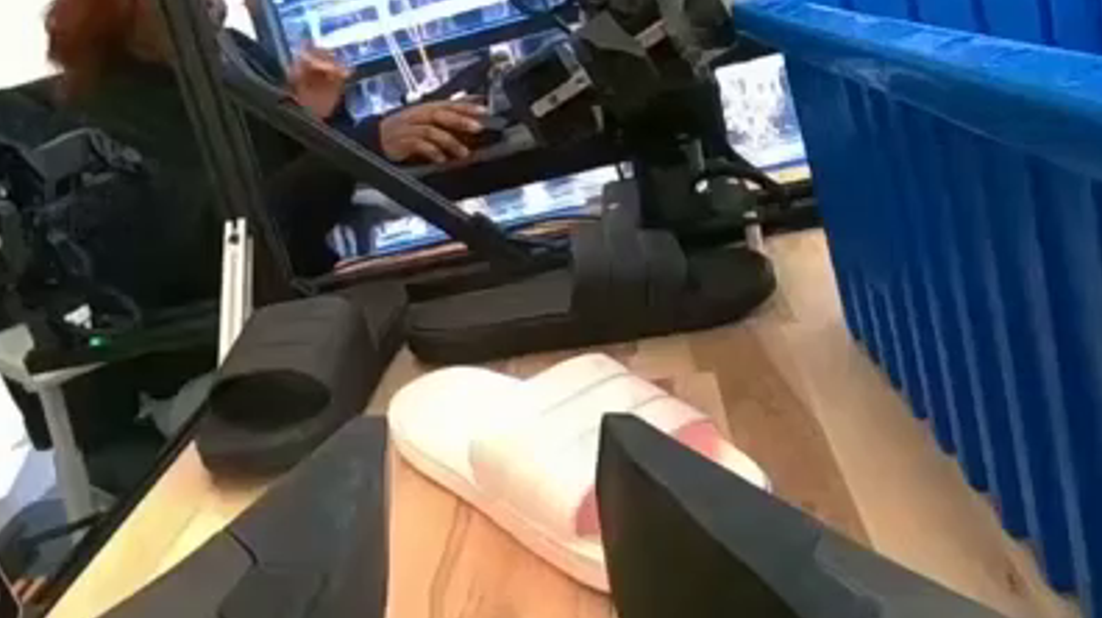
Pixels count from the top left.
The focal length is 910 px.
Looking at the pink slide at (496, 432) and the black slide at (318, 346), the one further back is the black slide.
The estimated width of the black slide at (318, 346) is 10cm.
